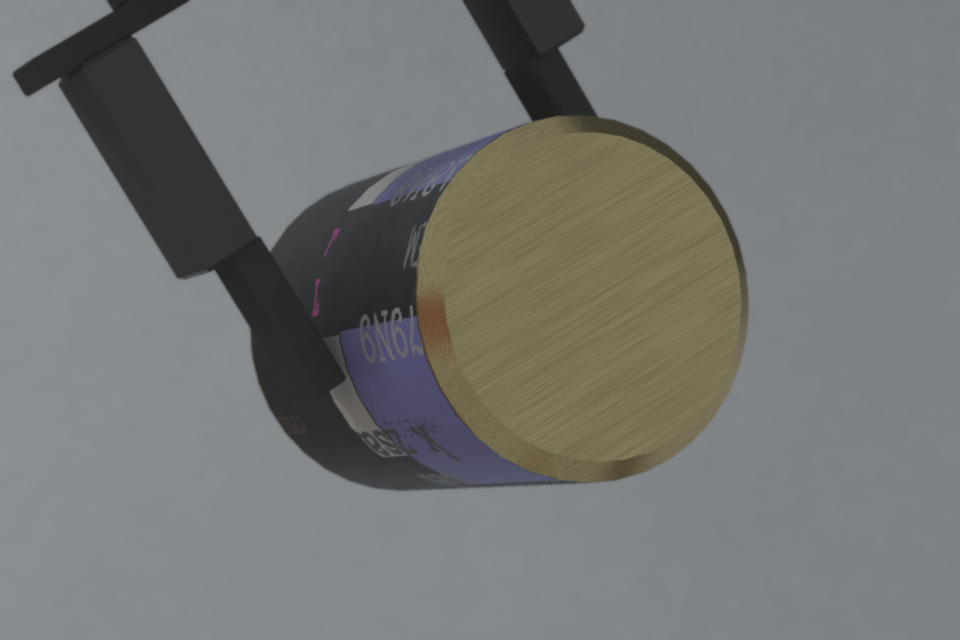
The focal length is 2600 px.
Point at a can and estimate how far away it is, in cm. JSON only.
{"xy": [516, 312], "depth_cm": 51.1}
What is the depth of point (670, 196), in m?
0.527
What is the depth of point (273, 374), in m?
0.589
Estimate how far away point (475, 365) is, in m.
0.507
